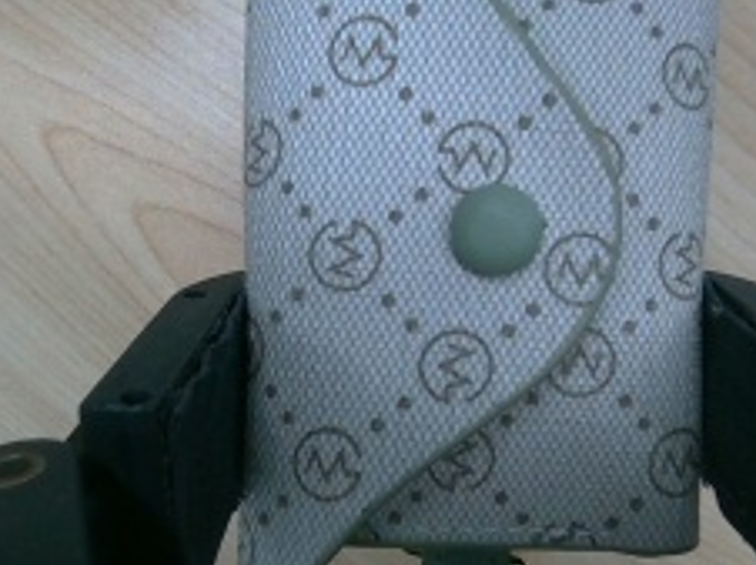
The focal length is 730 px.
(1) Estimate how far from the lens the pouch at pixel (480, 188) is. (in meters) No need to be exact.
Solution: 0.08 m
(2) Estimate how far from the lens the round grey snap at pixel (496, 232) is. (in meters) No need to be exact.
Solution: 0.08 m
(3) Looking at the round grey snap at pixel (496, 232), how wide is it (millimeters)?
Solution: 11 mm
